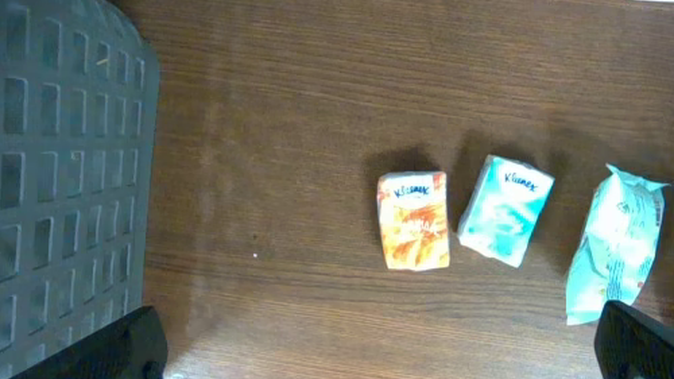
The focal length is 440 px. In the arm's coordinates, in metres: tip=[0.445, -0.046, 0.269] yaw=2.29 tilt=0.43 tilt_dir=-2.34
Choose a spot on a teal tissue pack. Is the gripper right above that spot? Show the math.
Teal tissue pack: at (512, 186)
Spot straight below the gripper: (395, 209)
Offset right in the picture ≈ 0.091 m
Offset up in the picture ≈ 0.019 m
Picture right, in the arm's axes = (cos(yaw), sin(yaw)) = (cos(2.29), sin(2.29)) = (-0.659, 0.752)
Picture up, in the arm's axes = (-sin(yaw), cos(yaw)) = (-0.752, -0.659)
Move = offset right × picture right + offset up × picture up = 0.091 × (-0.659, 0.752) + 0.019 × (-0.752, -0.659) = (-0.074, 0.056) m
Target = tip + move = (0.445, -0.046) + (-0.074, 0.056) = (0.371, 0.010) m
Length of the move = √((-0.074)² + 0.056²) = 0.093 m
Lined up (within 0.02 m)? 0.093 ≥ 0.02, so no
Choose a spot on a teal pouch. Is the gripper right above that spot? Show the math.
Teal pouch: at (615, 255)
Spot straight below the gripper: (395, 209)
Offset right in the picture ≈ 0.164 m
Offset up in the picture ≈ -0.031 m
Picture right, in the arm's axes = (cos(yaw), sin(yaw)) = (cos(2.29), sin(2.29)) = (-0.659, 0.752)
Picture up, in the arm's axes = (-sin(yaw), cos(yaw)) = (-0.752, -0.659)
Move = offset right × picture right + offset up × picture up = 0.164 × (-0.659, 0.752) + (-0.031) × (-0.752, -0.659) = (-0.085, 0.144) m
Target = tip + move = (0.445, -0.046) + (-0.085, 0.144) = (0.360, 0.098) m
Length of the move = √((-0.085)² + 0.144²) = 0.167 m
Lined up (within 0.02 m)? 0.167 ≥ 0.02, so no
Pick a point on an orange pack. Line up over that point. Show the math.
Orange pack: at (411, 192)
Spot straight below the gripper: (395, 209)
Offset right in the picture ≈ 0.013 m
Offset up in the picture ≈ 0.014 m
Picture right, in the arm's axes = (cos(yaw), sin(yaw)) = (cos(2.29), sin(2.29)) = (-0.659, 0.752)
Picture up, in the arm's axes = (-sin(yaw), cos(yaw)) = (-0.752, -0.659)
Move = offset right × picture right + offset up × picture up = 0.013 × (-0.659, 0.752) + 0.014 × (-0.752, -0.659) = (-0.019, 0.001) m
Target = tip + move = (0.445, -0.046) + (-0.019, 0.001) = (0.426, -0.045) m
Length of the move = √((-0.019)² + 0.001²) = 0.019 m
Lined up before moving (within 0.02 m)? 0.019 < 0.02, so yes
